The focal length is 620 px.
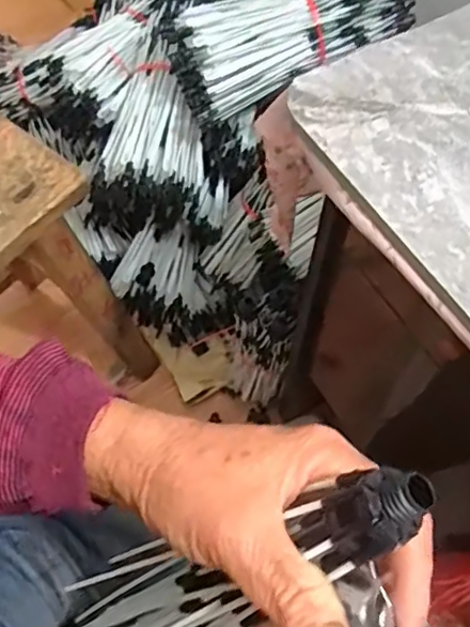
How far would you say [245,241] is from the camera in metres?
1.004

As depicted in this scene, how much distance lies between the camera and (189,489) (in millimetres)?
231

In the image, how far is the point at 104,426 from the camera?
0.846 ft

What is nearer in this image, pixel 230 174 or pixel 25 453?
pixel 25 453

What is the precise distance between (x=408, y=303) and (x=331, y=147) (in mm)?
821

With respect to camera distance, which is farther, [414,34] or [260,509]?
[414,34]

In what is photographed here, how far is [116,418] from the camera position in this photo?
260mm

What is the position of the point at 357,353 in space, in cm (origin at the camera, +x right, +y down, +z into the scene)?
(23.9, 7.8, 120.9)

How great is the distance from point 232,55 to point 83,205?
45.6 cm

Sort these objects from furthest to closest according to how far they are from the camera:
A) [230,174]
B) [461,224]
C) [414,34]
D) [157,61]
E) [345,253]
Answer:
[345,253]
[230,174]
[157,61]
[414,34]
[461,224]

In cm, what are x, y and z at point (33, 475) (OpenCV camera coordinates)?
(-8.2, 6.6, 25.9)

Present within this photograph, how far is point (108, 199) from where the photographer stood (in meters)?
1.112

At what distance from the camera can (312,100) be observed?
411mm

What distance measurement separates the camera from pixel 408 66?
16.95 inches

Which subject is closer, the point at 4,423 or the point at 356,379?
the point at 4,423

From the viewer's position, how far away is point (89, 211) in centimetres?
113.0

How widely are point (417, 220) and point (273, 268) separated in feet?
1.883

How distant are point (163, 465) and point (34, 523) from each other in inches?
9.31

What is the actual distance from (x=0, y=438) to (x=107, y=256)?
3.136 feet

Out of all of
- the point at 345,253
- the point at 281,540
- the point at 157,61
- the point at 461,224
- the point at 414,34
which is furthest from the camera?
the point at 345,253

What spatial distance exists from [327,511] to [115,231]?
1006 millimetres

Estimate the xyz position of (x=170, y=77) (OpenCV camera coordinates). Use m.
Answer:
(-0.092, -0.337, 0.873)

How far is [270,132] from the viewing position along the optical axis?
1.540 ft
